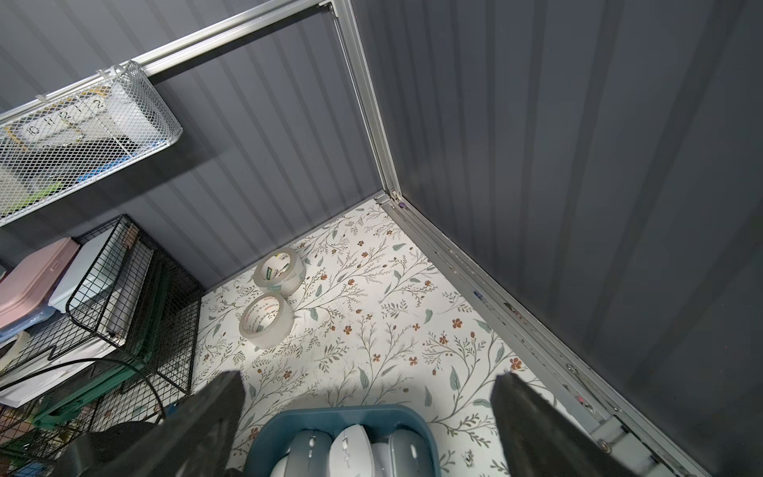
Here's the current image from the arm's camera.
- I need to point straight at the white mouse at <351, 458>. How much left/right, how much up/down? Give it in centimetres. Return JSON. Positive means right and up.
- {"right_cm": -2.5, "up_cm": -27.8}
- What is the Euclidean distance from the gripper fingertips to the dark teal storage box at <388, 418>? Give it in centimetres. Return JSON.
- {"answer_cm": 30.3}
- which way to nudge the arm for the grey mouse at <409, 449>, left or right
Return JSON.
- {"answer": "right"}
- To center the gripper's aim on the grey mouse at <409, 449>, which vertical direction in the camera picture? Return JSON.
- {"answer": "down"}
